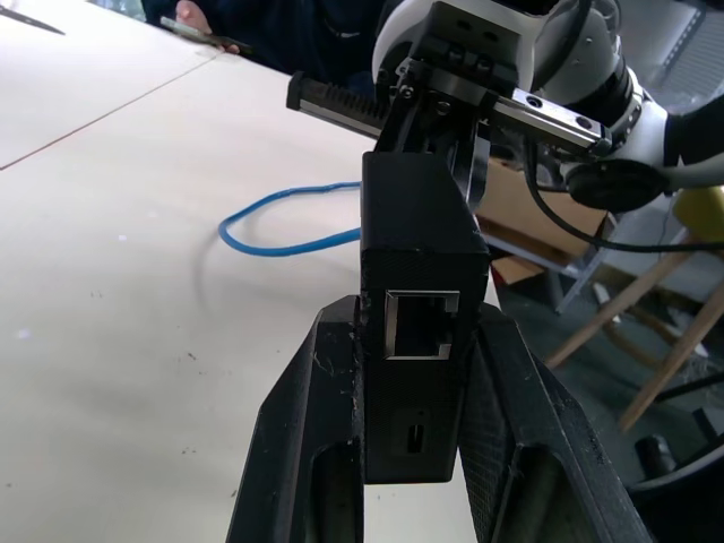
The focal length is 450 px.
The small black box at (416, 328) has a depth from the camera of 8 centimetres.
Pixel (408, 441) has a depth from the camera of 9 centimetres.
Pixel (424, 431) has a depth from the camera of 9 centimetres.
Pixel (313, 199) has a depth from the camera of 40 centimetres.
